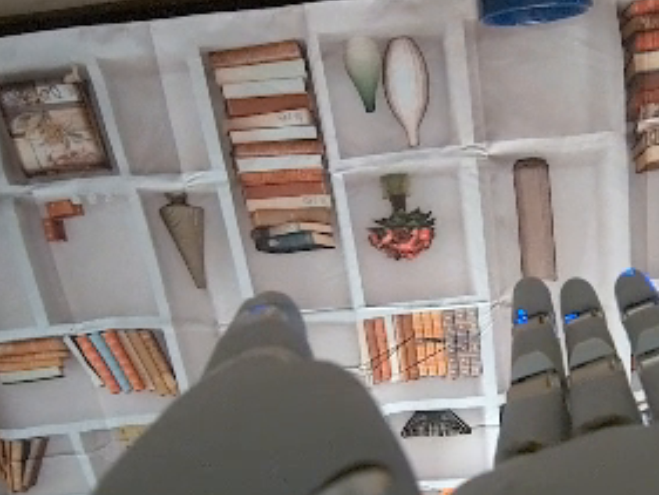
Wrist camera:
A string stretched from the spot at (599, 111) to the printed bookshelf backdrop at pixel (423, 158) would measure 0.239 metres.
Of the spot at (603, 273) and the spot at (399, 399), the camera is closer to the spot at (603, 273).
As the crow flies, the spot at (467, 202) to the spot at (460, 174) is 0.037 metres.
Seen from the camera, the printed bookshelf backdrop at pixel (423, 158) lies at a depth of 0.720 metres.
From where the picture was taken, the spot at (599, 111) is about 0.615 metres away.
